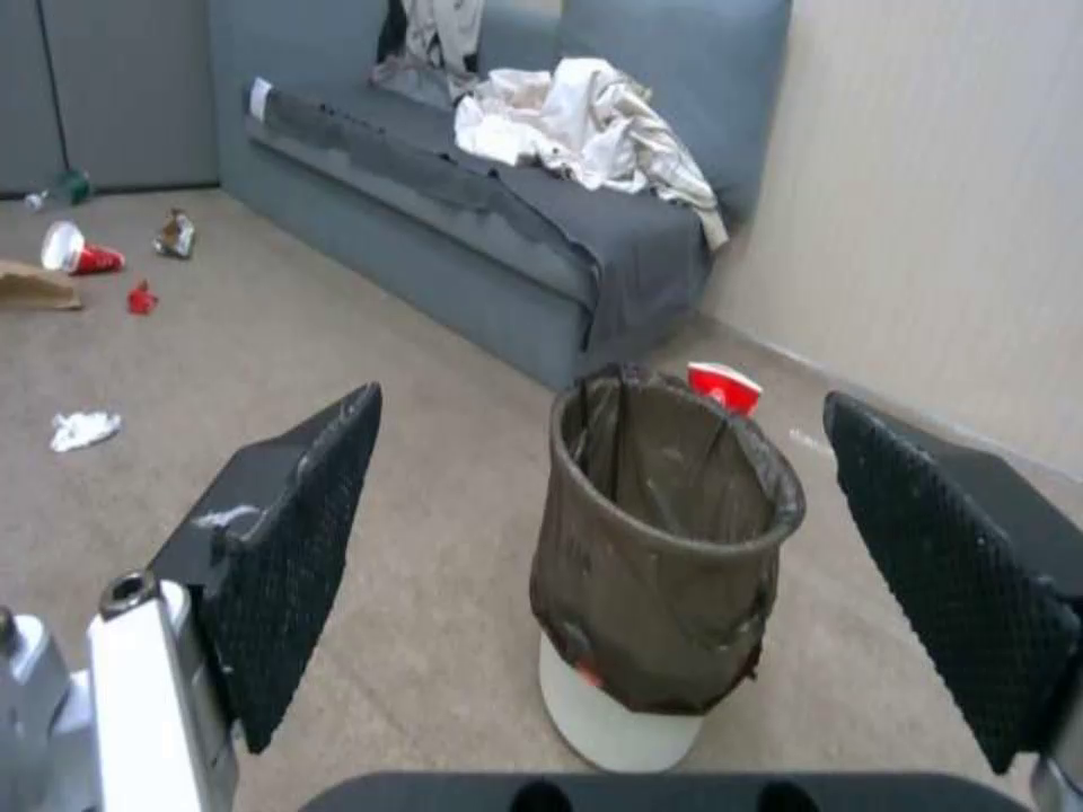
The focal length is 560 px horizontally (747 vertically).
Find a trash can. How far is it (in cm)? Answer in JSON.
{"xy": [675, 505], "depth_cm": 66.9}
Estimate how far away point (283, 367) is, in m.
1.059
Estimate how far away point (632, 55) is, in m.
1.490
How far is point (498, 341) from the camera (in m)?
1.239
